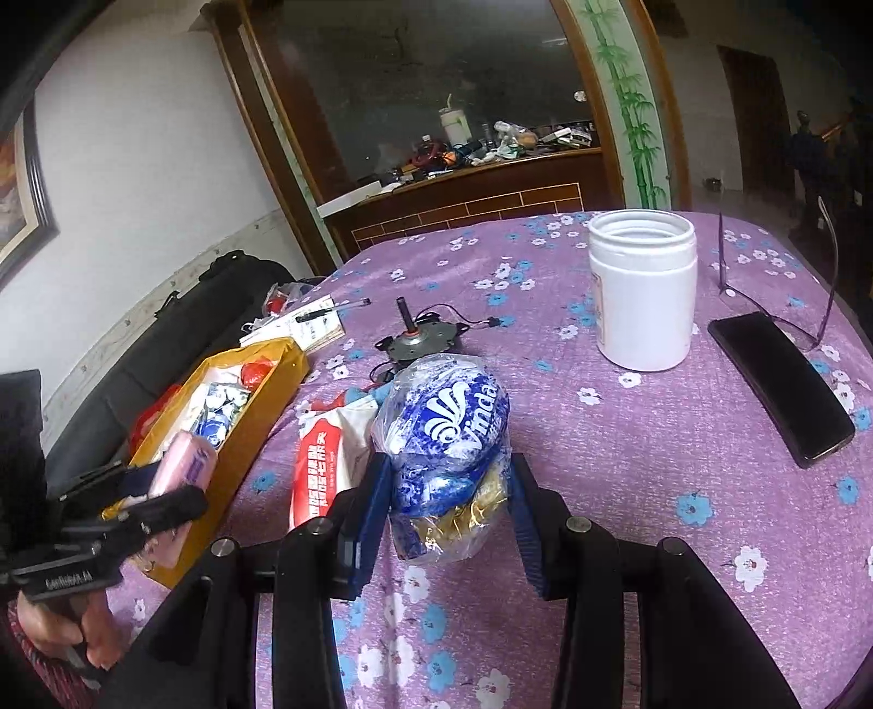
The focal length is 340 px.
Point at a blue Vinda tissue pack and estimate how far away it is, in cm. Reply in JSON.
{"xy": [443, 417], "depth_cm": 11.3}
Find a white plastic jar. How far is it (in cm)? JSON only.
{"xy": [641, 252], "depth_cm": 17.2}
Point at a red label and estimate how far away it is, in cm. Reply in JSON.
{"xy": [320, 446], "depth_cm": 20.6}
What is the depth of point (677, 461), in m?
0.16
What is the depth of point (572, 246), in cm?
44.1
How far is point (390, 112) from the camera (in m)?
1.09
